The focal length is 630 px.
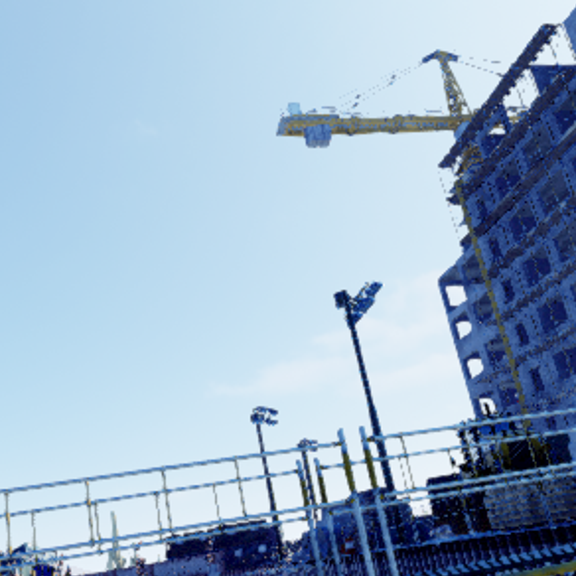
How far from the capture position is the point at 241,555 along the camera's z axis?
68088 millimetres

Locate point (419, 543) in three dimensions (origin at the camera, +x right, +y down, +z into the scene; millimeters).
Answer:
(4761, 9469, 22415)

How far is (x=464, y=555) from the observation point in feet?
61.8

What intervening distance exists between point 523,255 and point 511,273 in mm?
2064

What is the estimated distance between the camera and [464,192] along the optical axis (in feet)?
194

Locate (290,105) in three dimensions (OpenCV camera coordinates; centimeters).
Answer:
(-3, -2008, 7607)

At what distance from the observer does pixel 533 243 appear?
5193cm

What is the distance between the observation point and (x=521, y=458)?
21.4 meters

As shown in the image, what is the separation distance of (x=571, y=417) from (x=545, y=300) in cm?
917

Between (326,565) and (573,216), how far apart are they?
3142cm

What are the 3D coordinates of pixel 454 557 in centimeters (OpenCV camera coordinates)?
(529, 870, 1957)

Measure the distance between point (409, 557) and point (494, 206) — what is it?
40486 millimetres

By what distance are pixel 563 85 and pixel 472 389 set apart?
88.5ft

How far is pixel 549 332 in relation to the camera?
1998 inches

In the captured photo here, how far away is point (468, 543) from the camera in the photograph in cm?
1885

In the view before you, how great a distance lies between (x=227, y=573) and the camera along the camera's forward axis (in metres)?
64.7

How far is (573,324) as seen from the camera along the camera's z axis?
150 feet
